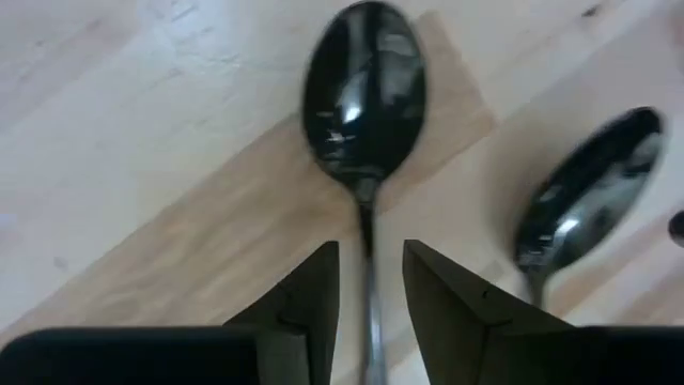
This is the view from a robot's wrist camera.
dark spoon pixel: (364,91)
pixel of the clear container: not visible
